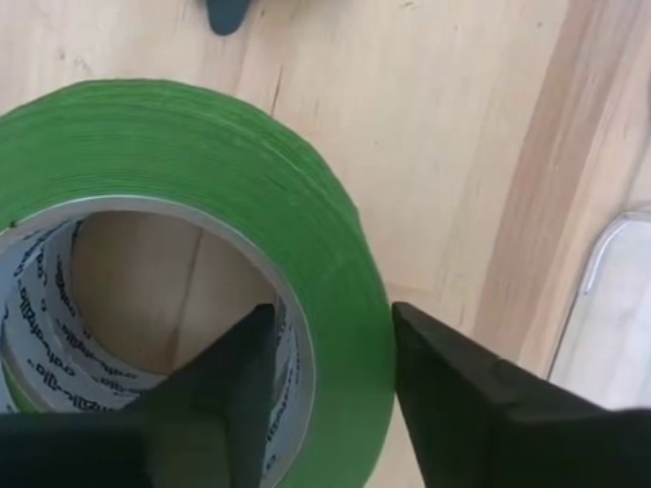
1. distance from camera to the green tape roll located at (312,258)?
0.092 m
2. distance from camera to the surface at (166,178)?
0.084 m
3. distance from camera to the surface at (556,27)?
0.172 m
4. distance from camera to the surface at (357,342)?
0.096 m
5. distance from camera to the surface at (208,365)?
0.069 m
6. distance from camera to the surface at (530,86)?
0.174 m
